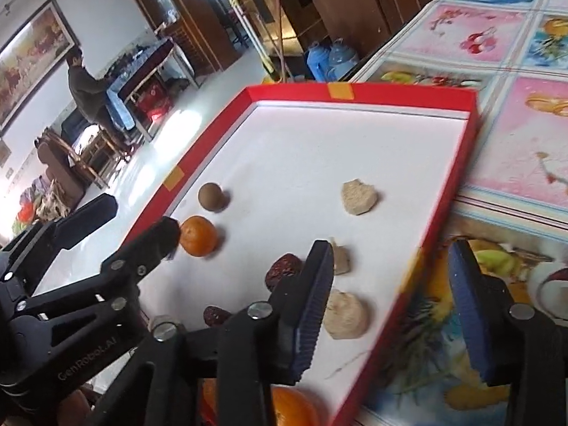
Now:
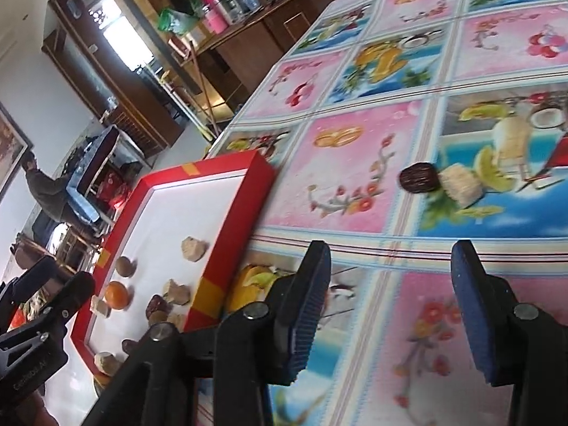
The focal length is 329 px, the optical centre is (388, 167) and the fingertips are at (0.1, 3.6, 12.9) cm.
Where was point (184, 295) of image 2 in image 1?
[342, 261]
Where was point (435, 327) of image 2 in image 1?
out of view
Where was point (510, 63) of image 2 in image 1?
out of view
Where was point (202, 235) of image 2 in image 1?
[367, 180]
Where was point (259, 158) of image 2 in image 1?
[476, 101]
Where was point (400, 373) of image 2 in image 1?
out of view
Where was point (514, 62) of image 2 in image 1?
out of view
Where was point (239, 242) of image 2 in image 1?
[450, 202]
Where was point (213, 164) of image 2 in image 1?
[383, 92]
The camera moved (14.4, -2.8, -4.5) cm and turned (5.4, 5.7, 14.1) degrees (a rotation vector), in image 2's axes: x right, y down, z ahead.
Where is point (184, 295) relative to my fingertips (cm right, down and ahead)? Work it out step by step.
Match in image 1: (342, 261)
Lens distortion: too large to triangulate
Depth: about 22.0 cm
Right of the camera: about -17.1 cm
Down from the camera: about 10.7 cm
From the fingertips = (right, down, depth) - fingertips = (-17.1, 10.7, 22.0) - (0.1, 3.6, 12.9) = (-17.2, 7.1, 9.1) cm
Is that point where the fingertips would close? no
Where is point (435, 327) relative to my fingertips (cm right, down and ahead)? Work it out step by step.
Match in image 1: out of view, so can't triangulate
Depth: about 14.8 cm
Right of the camera: about 2.3 cm
Down from the camera: about 7.9 cm
From the fingertips = (right, down, depth) - fingertips = (2.3, 7.9, 14.8) - (0.1, 3.6, 12.9) = (2.2, 4.3, 1.9) cm
Is that point where the fingertips would close? no
